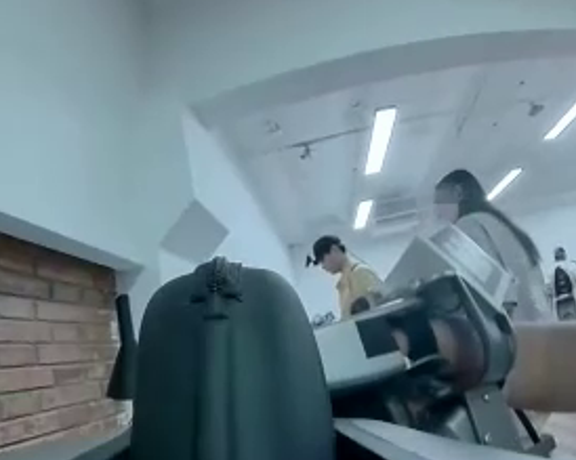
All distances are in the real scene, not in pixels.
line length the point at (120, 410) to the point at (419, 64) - 1745 millimetres
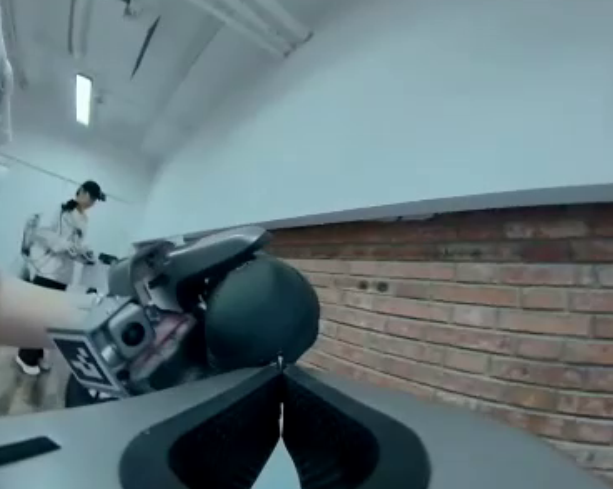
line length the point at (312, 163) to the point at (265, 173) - 318 millimetres
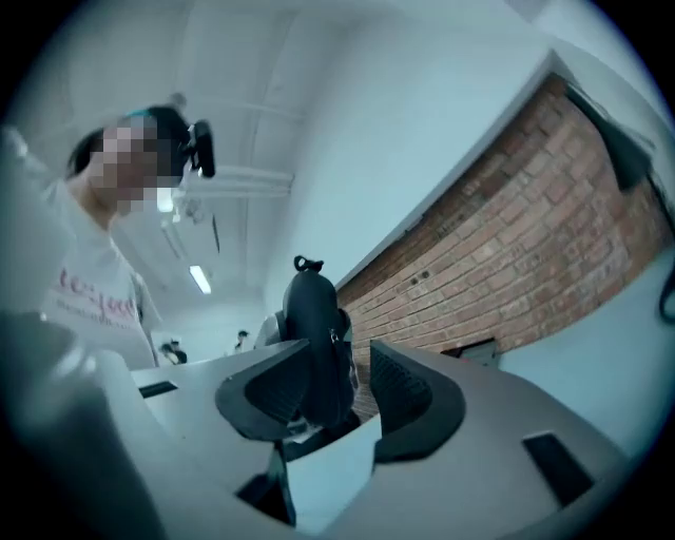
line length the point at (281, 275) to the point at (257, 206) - 1021 millimetres
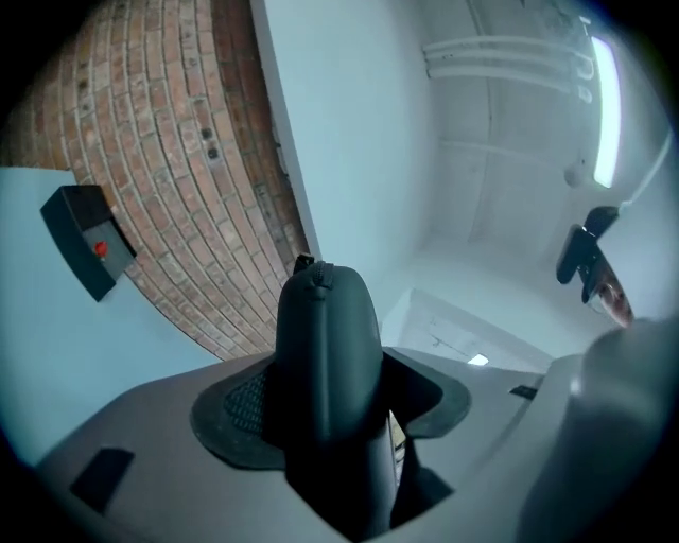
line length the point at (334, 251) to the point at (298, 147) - 468 millimetres
